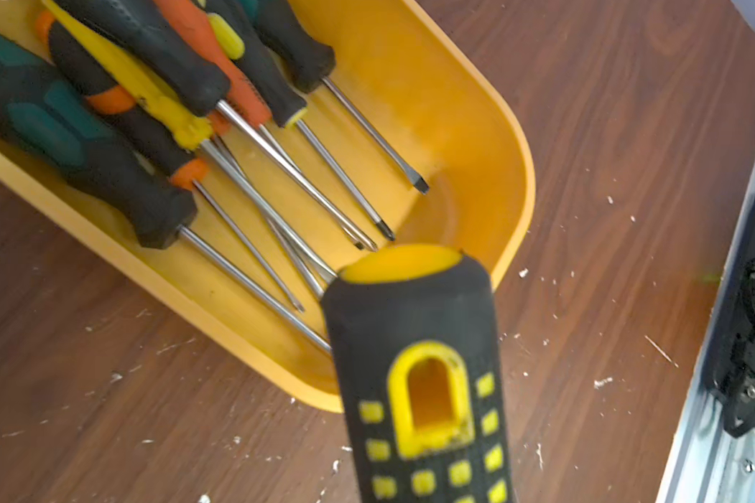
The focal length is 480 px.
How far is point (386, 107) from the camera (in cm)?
27.6
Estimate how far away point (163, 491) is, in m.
0.205
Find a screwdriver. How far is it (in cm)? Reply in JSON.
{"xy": [430, 460], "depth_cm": 6.5}
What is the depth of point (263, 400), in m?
0.229
